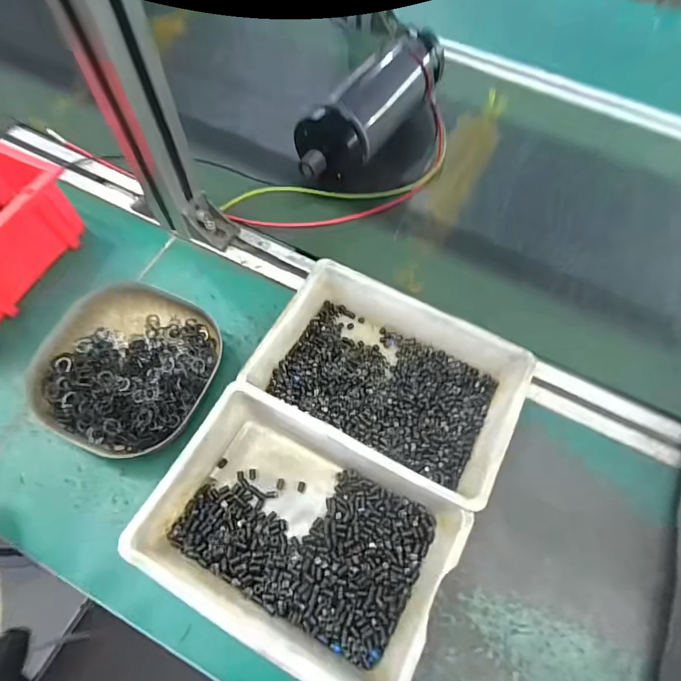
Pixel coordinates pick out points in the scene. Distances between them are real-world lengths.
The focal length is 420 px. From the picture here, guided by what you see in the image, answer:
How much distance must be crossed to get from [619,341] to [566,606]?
24.9cm

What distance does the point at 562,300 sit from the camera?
0.430m

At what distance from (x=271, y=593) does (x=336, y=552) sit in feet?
0.175

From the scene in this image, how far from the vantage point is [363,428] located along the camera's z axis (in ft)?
1.152

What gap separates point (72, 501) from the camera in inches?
13.51

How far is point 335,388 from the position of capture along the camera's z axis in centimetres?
37.1

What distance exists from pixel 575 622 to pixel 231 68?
78.3cm

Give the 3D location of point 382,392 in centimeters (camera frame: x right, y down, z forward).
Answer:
(3.8, 4.6, 37.2)

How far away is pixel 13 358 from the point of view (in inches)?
15.73

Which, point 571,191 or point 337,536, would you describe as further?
point 571,191

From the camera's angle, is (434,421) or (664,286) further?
(664,286)

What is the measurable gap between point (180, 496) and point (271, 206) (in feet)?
1.085

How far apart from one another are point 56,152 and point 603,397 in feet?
2.089

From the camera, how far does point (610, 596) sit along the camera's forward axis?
32.1cm

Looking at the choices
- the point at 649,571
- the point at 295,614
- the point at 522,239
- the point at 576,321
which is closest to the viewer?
the point at 295,614

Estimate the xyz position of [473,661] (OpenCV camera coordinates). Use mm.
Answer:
(95, 230, 302)

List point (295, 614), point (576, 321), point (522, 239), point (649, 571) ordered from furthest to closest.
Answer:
point (522, 239) → point (576, 321) → point (649, 571) → point (295, 614)

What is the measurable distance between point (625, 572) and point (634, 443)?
4.20 inches

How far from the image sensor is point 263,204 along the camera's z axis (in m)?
0.492

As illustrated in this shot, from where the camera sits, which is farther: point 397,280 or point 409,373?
point 397,280

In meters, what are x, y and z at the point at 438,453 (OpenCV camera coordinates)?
(0.080, 0.093, 0.344)

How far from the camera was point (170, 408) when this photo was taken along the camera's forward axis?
35.9cm

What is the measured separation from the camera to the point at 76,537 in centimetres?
33.2
